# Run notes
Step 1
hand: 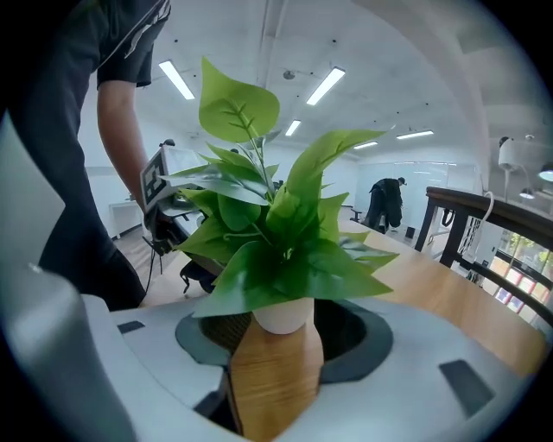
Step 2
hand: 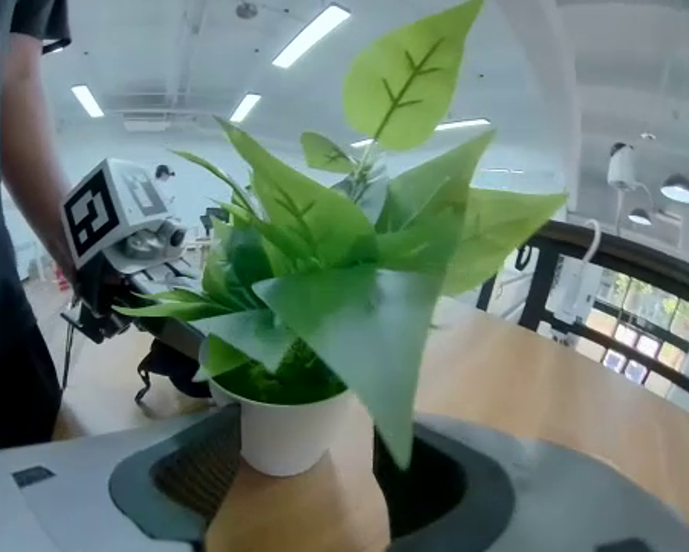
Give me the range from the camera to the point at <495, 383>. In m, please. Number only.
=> 0.3
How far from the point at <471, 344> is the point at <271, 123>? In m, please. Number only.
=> 5.4
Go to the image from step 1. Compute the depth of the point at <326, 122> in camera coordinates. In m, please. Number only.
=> 3.6
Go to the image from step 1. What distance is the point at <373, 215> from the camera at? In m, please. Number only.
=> 1.6
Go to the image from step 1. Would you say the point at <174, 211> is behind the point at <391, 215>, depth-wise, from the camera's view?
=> no
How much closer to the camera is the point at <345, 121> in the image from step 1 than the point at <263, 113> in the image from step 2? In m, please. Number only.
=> 0.7
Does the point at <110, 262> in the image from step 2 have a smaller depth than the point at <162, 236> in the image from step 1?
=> yes
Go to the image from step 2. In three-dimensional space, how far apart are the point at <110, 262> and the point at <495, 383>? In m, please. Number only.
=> 0.5
